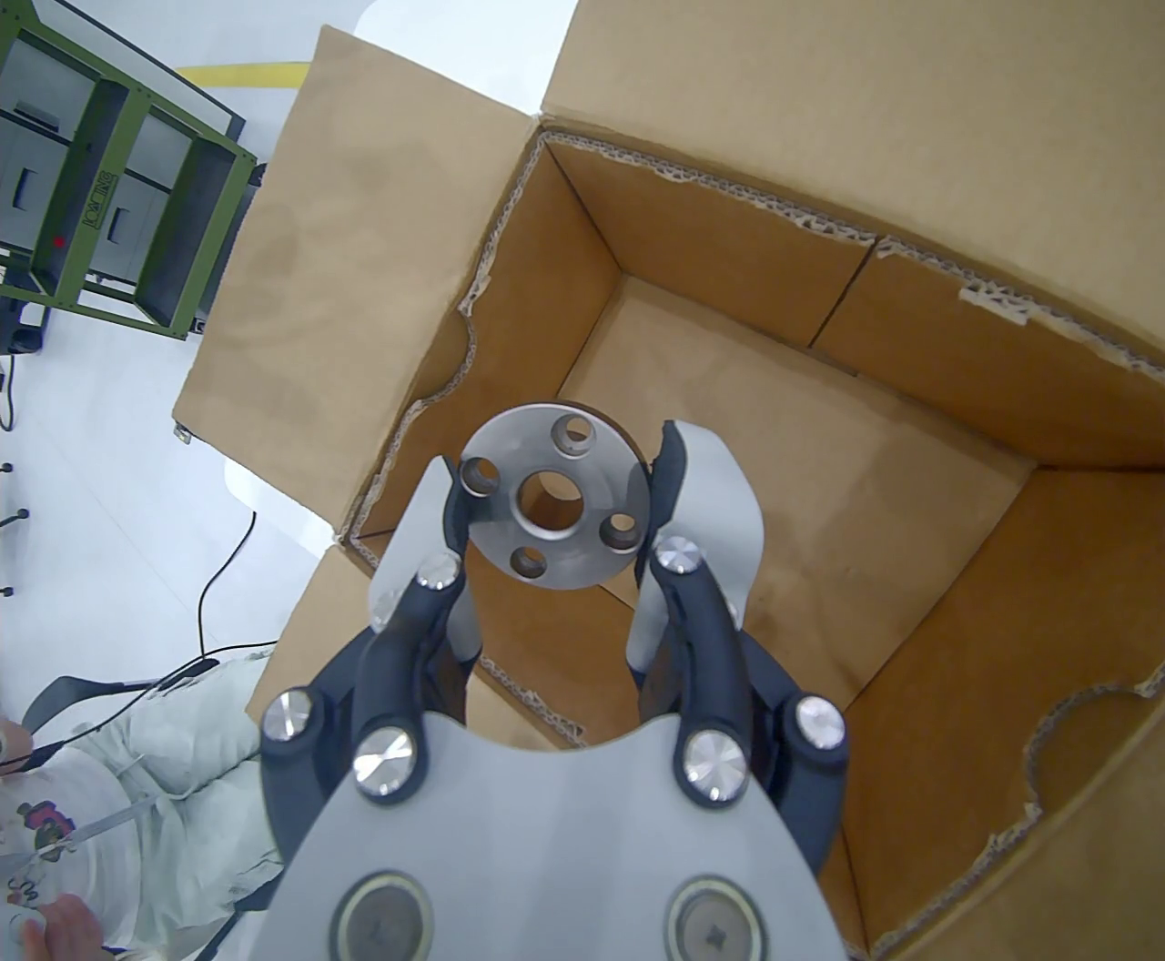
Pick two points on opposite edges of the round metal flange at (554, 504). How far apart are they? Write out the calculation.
True span ~ 5.0 cm
Opposite edges: (554, 403), (554, 588)
Span in the image = 588 - 403 = 185 px
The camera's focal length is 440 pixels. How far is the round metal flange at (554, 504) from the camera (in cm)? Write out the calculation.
Depth = focal length * true span / span in the image = 440 * 5.0 / 185 = 11.9 cm
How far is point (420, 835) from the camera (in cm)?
5.1
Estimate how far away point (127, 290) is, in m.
1.380
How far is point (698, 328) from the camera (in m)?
0.312
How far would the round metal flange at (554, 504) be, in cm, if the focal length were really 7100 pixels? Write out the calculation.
Depth = focal length * true span / span in the image = 7100 * 5.0 / 185 = 191.9 cm
